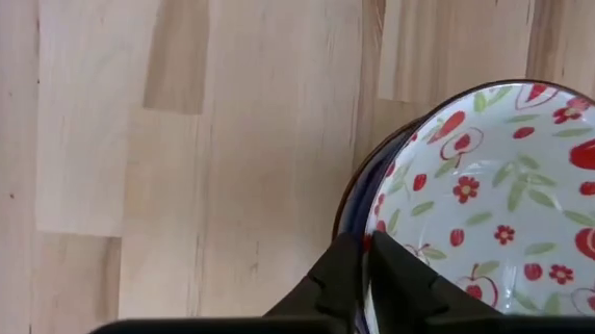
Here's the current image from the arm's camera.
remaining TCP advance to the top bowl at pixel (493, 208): 3.9 cm
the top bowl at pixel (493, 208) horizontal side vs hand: Right
